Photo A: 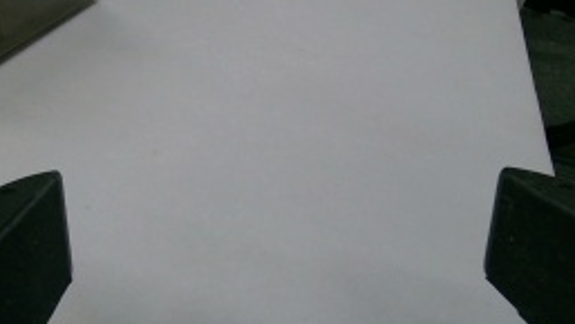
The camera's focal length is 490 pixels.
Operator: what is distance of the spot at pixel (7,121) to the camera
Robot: 7.0 inches
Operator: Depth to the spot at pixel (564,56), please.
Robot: 73.2 inches
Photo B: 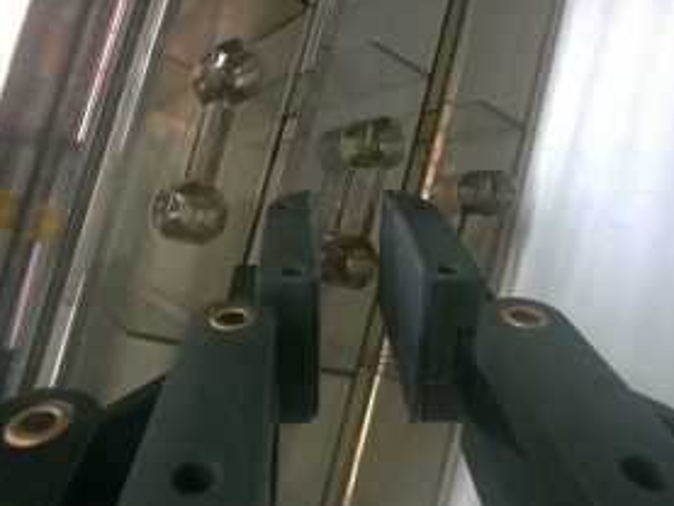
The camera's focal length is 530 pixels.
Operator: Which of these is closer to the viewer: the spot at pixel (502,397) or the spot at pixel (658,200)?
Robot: the spot at pixel (502,397)
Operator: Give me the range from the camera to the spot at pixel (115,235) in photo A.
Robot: 5.8 inches
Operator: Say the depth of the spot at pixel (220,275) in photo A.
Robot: 5.6 inches
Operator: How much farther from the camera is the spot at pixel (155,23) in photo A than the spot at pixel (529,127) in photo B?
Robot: 4.2 inches
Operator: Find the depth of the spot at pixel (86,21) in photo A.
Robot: 9.6 inches
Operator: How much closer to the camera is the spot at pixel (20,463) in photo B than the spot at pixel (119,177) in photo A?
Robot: 4.5 inches
